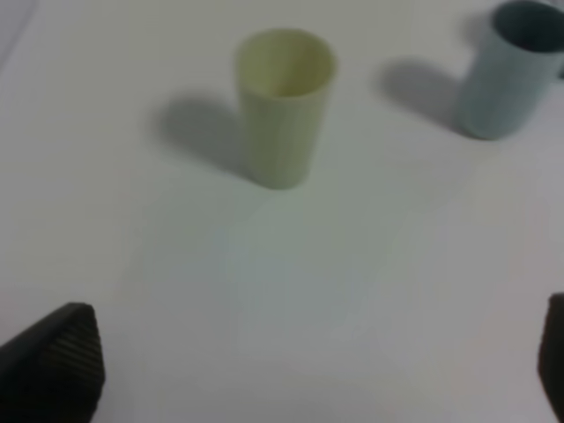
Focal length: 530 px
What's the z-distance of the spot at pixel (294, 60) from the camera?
The spot at pixel (294, 60) sits about 37.6 cm away.
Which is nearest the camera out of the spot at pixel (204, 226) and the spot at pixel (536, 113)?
That would be the spot at pixel (204, 226).
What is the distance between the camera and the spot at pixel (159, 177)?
41.6 cm.
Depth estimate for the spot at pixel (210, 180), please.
I'd say 41.6 cm.
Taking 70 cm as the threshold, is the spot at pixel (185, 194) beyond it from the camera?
Nope
